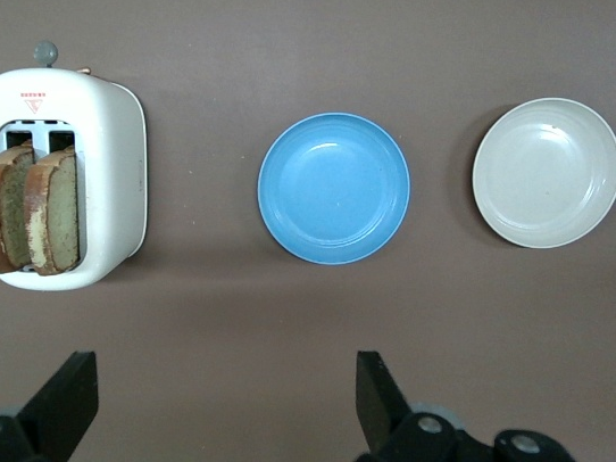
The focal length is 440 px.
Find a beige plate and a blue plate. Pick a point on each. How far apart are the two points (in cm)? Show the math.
Beige plate: pixel (544, 173), depth ≈ 59.3 cm
Blue plate: pixel (334, 187), depth ≈ 59.3 cm
Gap across the image ≈ 28.7 cm
Depth gap = 59.3 - 59.3 = 0.0 cm
Distance = sqrt(gap across the image^2 + depth gap^2) = sqrt(28.7^2 + 0.0^2) = 28.7 cm
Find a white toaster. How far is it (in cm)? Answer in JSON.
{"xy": [109, 178], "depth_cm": 44.2}
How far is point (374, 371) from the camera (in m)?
0.13
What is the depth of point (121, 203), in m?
0.47
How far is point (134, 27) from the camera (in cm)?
57.1
